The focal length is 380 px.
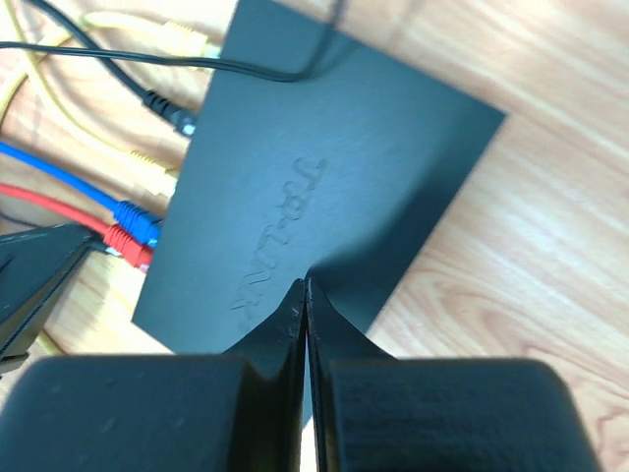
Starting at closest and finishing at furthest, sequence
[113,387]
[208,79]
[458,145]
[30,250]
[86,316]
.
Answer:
[113,387] → [458,145] → [208,79] → [30,250] → [86,316]

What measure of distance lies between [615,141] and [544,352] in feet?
0.27

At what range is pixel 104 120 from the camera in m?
0.19

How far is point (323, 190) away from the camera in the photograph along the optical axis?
13.6 cm

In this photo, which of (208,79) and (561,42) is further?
(208,79)

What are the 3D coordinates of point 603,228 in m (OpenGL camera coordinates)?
(0.105, 0.002, -0.134)

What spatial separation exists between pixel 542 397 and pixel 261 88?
0.416ft

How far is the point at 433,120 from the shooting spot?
0.12 meters

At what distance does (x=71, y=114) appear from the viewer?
0.20m

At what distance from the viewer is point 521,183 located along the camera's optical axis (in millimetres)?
139

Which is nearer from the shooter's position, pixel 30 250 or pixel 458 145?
pixel 458 145

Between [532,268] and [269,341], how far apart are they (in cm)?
11.3

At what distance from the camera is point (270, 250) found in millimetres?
149

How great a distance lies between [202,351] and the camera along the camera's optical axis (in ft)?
0.57

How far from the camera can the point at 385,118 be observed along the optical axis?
0.403ft

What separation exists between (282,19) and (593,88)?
0.11m

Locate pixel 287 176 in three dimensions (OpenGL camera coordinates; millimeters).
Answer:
(-8, 21, -139)
